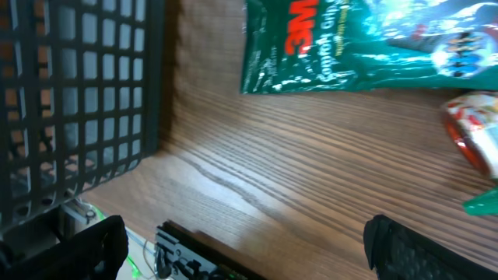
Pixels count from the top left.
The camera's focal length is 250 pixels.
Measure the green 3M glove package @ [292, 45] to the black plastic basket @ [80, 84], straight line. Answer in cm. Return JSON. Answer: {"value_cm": 22.0}
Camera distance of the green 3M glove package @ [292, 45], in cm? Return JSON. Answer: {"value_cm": 26.2}
